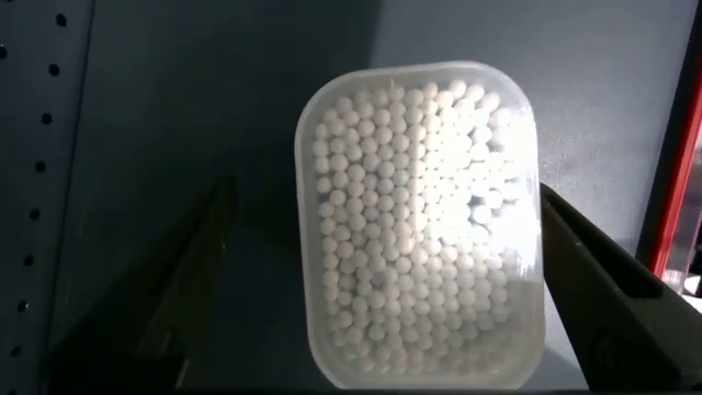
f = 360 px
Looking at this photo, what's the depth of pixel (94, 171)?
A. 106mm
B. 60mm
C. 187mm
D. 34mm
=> C. 187mm
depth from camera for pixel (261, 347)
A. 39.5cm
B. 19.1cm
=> B. 19.1cm
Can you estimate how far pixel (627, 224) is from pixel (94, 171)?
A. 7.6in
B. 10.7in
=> B. 10.7in
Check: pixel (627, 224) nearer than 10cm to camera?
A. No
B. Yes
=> A. No
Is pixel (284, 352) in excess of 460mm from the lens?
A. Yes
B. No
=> B. No
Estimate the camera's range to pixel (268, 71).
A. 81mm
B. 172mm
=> B. 172mm
